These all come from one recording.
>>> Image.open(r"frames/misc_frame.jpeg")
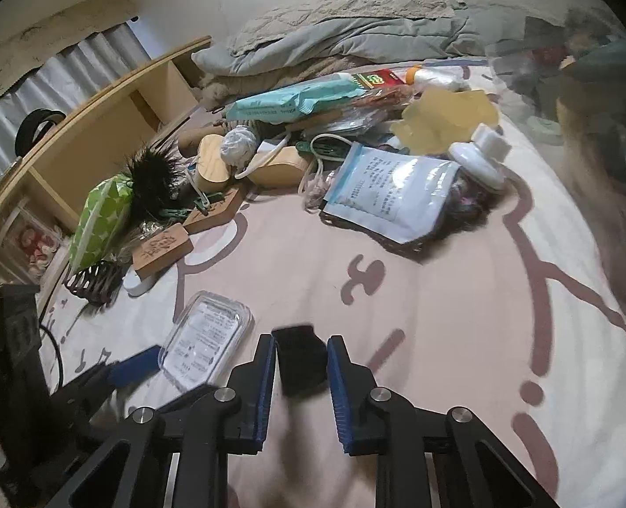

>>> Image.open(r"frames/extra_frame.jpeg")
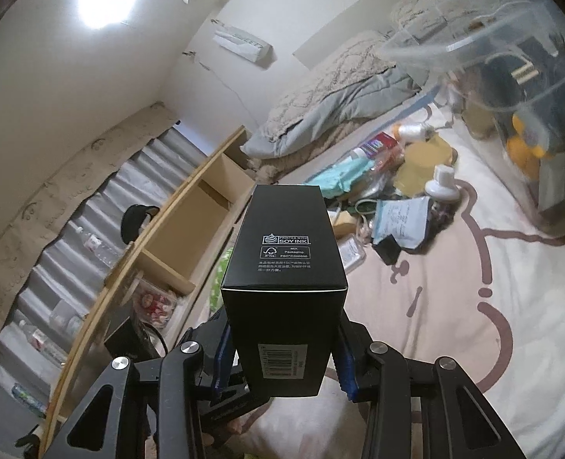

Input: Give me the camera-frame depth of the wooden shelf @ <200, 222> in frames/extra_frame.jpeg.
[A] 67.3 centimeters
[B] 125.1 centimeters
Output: [B]
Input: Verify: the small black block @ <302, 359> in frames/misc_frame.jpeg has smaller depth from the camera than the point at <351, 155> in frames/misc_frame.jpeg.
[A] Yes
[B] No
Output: [A]
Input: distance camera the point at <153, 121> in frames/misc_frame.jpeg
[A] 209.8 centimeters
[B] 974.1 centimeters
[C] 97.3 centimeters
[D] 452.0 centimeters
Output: [C]
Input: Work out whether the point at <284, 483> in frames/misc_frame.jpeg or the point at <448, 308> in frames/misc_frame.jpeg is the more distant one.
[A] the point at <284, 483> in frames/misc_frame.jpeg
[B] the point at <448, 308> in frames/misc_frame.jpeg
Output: [B]
